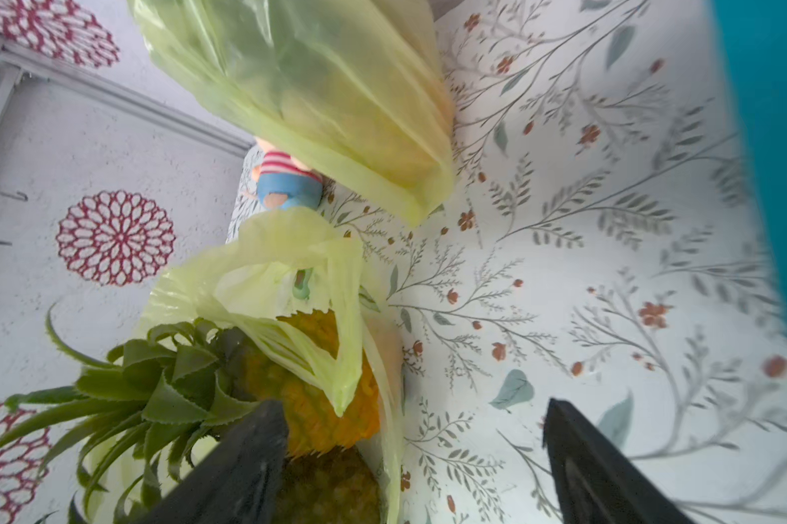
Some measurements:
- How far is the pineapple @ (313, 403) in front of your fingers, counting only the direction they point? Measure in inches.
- 3.4 inches
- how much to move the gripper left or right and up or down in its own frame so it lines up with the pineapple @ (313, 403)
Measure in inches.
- Left by 2.7 inches; down by 4.1 inches
